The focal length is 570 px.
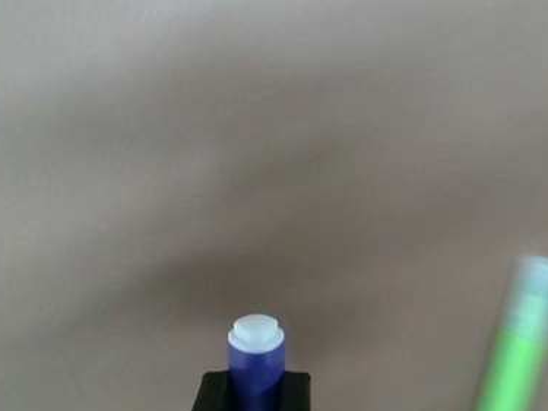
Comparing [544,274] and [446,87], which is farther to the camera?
[544,274]

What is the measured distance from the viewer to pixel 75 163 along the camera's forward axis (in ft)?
0.690

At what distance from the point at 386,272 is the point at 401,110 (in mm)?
67

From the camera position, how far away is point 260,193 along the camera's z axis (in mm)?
219

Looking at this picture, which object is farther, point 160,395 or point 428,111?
point 160,395

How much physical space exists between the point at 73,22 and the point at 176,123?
0.160 feet

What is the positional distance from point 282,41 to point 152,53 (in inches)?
1.82

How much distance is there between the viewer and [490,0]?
0.661ft

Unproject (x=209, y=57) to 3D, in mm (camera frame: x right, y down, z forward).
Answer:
(-23, -53, 202)

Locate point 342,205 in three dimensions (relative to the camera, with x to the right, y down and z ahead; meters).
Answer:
(0.027, 0.000, 0.222)

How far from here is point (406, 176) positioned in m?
0.220

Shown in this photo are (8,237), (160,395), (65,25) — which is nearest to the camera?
(65,25)

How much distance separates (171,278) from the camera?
227 mm

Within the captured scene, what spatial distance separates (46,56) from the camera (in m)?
0.198

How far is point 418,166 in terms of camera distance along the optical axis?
219 millimetres

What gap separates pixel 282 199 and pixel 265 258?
25 millimetres

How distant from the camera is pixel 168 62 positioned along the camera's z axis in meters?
0.201

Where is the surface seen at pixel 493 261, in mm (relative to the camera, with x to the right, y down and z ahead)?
(92, 23, 234)

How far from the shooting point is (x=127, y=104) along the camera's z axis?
205mm

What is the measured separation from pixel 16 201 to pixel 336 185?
12.1 centimetres

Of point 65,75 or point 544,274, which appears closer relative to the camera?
point 65,75

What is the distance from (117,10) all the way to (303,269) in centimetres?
11.9

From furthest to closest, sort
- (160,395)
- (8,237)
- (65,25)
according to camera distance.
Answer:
(160,395), (8,237), (65,25)
